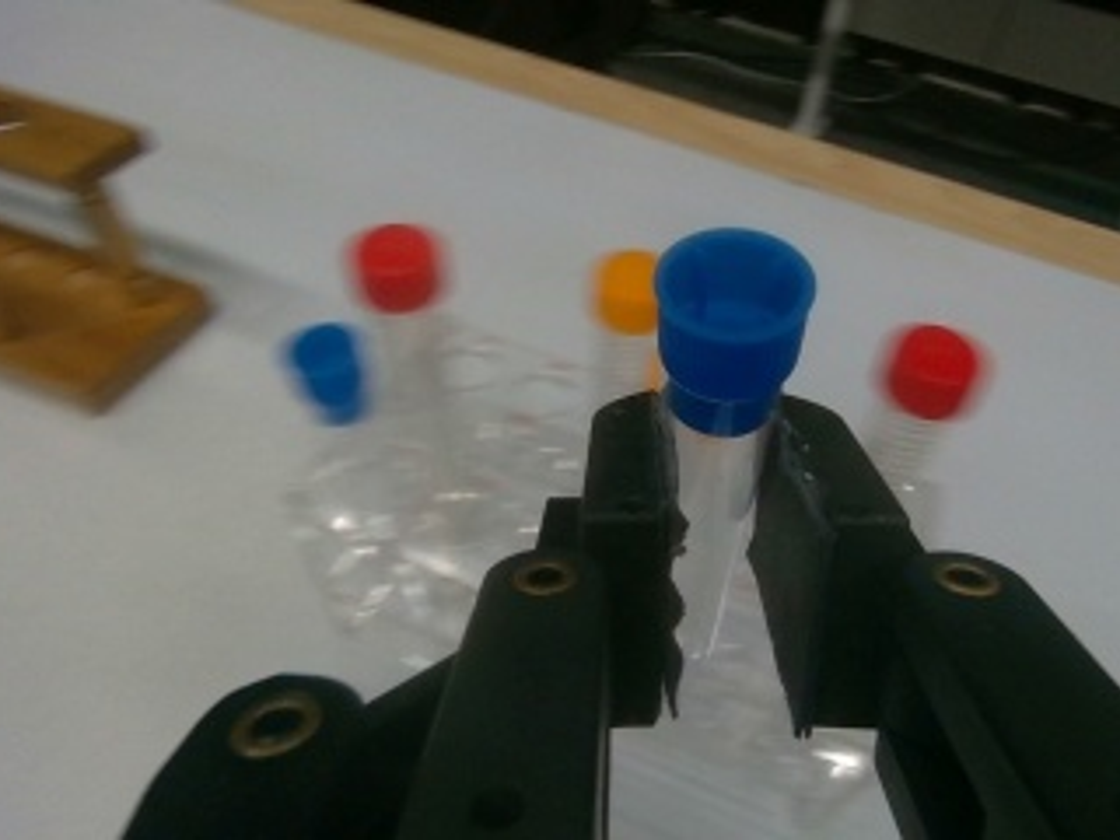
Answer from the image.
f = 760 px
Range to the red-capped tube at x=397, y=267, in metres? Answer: 0.164 meters
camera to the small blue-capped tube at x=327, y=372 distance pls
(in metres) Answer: 0.156 meters
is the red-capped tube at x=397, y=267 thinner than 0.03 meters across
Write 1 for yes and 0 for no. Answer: 1
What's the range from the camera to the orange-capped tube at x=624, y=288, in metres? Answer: 0.176 meters
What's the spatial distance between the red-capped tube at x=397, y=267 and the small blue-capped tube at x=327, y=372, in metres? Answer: 0.027 meters
